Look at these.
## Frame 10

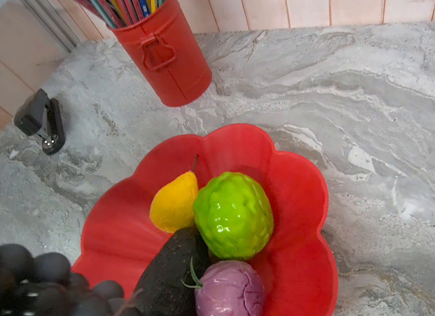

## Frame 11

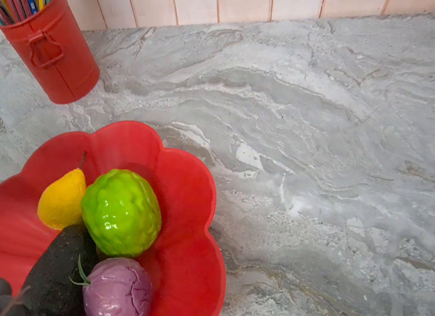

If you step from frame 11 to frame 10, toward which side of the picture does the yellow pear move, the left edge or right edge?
right edge
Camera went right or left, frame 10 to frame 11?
right
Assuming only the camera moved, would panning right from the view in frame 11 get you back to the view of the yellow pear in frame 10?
no
